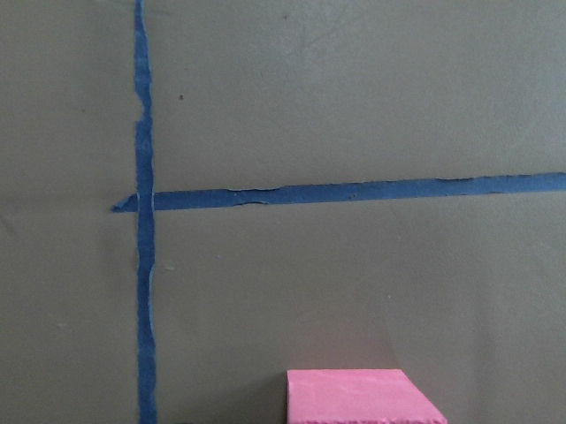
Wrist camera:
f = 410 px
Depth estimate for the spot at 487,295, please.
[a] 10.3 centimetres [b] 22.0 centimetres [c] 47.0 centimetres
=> b
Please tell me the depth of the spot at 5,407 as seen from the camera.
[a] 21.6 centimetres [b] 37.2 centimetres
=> a
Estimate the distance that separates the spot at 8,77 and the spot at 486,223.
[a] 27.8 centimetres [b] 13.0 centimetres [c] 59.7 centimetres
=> a
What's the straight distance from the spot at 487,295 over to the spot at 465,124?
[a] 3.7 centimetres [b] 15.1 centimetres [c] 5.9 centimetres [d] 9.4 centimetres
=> d
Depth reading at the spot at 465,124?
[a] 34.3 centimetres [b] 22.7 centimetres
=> b
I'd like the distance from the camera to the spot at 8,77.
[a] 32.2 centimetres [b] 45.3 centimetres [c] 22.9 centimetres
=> c
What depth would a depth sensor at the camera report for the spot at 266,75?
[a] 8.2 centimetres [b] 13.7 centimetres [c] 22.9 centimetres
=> c
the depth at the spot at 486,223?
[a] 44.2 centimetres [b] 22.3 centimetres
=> b
